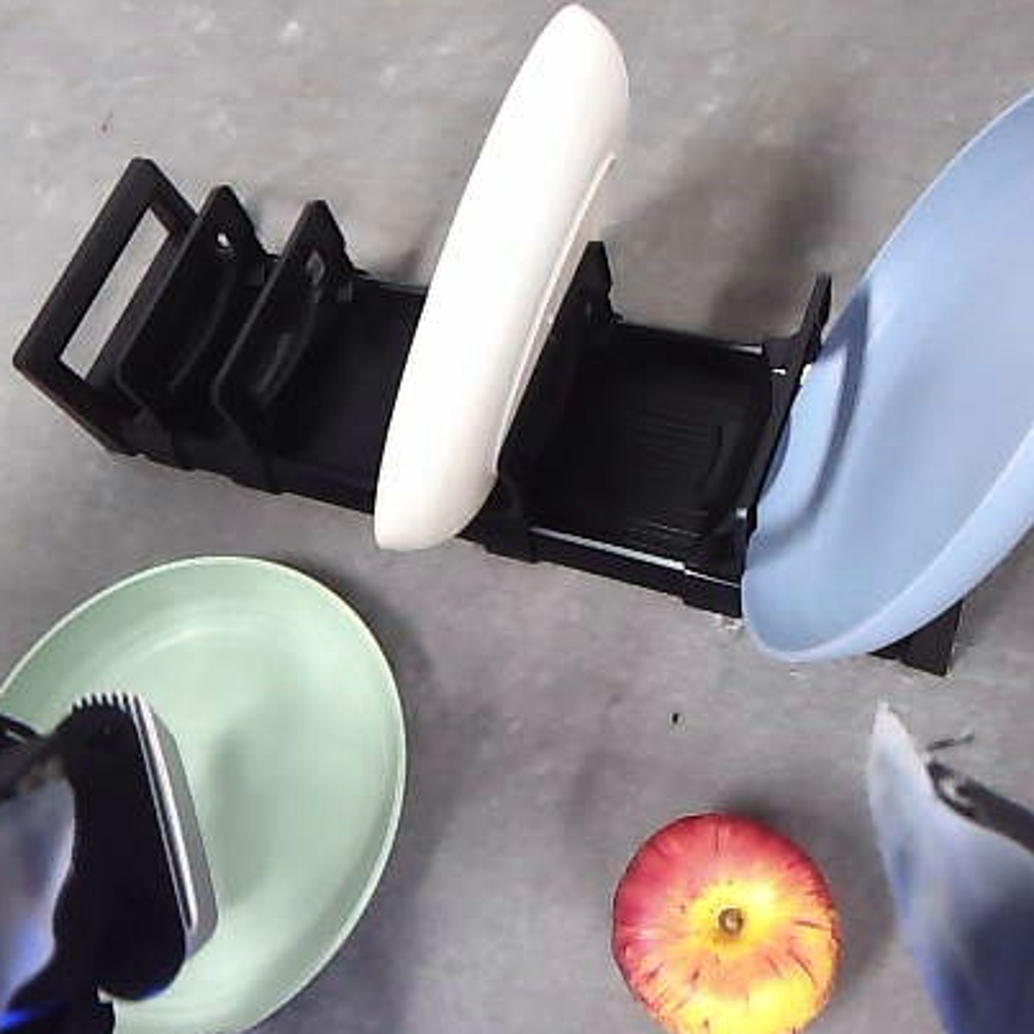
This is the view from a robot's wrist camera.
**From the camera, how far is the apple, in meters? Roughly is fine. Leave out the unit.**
0.35

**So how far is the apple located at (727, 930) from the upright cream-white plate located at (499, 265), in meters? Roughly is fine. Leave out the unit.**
0.21

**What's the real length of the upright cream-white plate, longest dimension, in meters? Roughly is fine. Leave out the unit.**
0.17

